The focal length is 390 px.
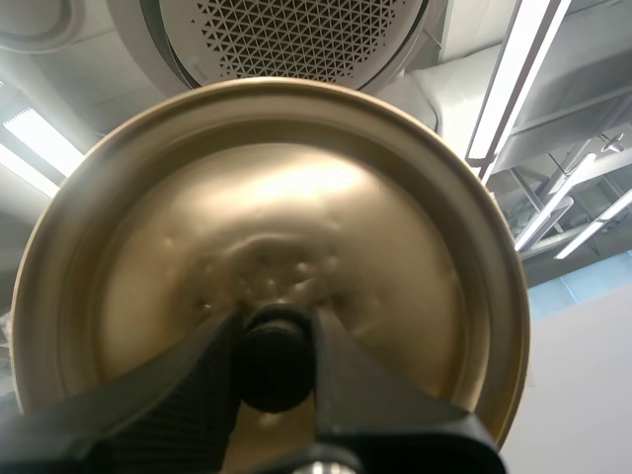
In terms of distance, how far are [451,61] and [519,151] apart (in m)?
0.83

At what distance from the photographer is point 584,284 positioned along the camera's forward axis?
5068mm

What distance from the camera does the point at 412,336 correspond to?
0.484ft

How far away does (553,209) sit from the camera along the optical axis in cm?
425.6

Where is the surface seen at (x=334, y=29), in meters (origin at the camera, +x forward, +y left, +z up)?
(1.146, -0.034, 0.622)

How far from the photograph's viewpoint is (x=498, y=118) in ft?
6.16

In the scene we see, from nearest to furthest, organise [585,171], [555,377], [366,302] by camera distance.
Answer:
[366,302], [555,377], [585,171]

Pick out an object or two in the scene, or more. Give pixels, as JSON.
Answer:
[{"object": "lid", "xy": [287, 217]}]

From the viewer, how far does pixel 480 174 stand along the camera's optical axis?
7.758 feet

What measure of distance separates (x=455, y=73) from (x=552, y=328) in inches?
77.34

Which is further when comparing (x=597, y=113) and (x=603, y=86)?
(x=597, y=113)

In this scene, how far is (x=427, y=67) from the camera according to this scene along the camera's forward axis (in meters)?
2.16

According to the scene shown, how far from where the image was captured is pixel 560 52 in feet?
6.64

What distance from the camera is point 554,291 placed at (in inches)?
199.95

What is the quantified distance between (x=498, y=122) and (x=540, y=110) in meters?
0.51

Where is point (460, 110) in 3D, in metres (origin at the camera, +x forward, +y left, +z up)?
(2.039, -0.734, 0.672)

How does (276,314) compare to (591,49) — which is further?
(591,49)

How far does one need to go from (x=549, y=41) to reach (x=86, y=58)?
87.03 inches
